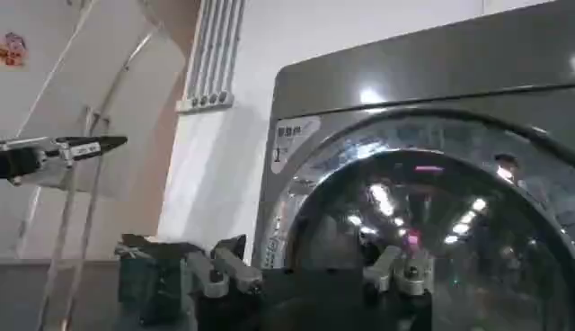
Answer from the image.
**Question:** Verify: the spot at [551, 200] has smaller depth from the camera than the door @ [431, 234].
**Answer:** yes

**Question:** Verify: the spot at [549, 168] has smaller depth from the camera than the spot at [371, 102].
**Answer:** yes

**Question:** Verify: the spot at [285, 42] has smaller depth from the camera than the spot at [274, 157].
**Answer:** no

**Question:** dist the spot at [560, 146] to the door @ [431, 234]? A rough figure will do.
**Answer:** 0.22 meters

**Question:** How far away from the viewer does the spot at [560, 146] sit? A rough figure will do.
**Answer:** 0.41 meters

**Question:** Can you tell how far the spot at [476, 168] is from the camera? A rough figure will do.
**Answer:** 0.45 meters

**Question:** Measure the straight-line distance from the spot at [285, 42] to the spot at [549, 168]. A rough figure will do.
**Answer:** 1.77 meters

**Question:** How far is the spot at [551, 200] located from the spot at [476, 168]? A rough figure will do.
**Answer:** 0.10 meters

